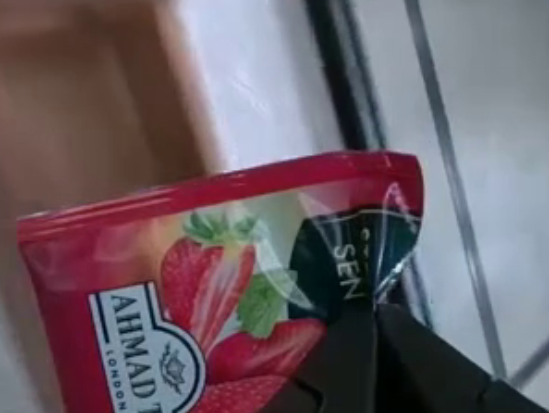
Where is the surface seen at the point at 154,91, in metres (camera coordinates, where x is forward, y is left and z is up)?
(0.239, 0.046, 0.044)

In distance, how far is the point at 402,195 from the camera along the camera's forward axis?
0.11 m

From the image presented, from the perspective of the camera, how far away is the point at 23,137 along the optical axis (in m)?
0.23

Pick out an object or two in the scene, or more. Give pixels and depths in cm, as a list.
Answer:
- red strawberry tea packet [213, 325]: 11.3 cm

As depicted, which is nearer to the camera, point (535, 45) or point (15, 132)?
point (15, 132)

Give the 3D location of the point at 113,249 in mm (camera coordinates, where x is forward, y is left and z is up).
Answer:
(114, 29, -8)

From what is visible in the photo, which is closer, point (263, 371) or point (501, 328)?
point (263, 371)

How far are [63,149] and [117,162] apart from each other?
21 mm

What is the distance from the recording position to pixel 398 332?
0.09 m

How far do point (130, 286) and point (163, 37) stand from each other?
0.14 m

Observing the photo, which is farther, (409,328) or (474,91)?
(474,91)

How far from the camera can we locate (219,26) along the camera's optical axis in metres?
0.30

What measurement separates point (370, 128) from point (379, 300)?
24.2cm

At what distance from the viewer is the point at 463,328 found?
5.658 ft

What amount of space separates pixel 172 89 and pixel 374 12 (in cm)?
143.7

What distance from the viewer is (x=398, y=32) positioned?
162.0cm

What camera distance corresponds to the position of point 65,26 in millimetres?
221

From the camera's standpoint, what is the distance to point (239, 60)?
0.994 ft
